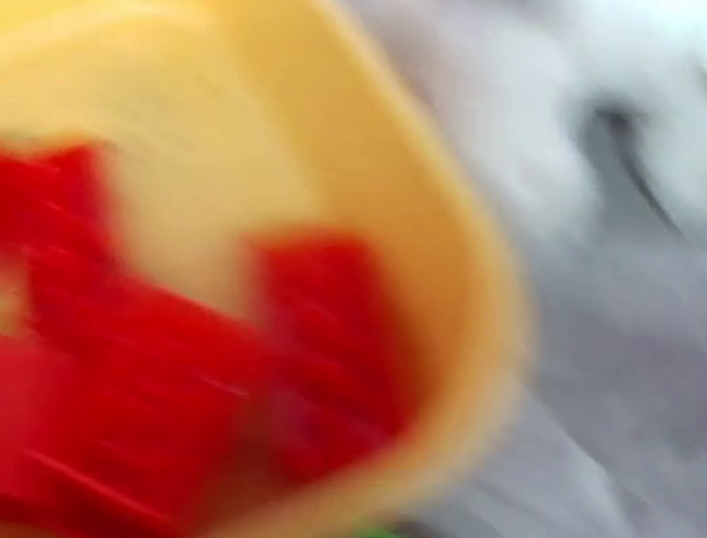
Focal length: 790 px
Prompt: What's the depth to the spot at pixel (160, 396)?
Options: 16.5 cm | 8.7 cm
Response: 16.5 cm

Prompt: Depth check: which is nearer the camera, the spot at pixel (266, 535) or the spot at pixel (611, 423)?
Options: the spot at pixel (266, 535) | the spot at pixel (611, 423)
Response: the spot at pixel (266, 535)

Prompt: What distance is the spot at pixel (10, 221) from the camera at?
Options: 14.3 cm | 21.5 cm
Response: 21.5 cm

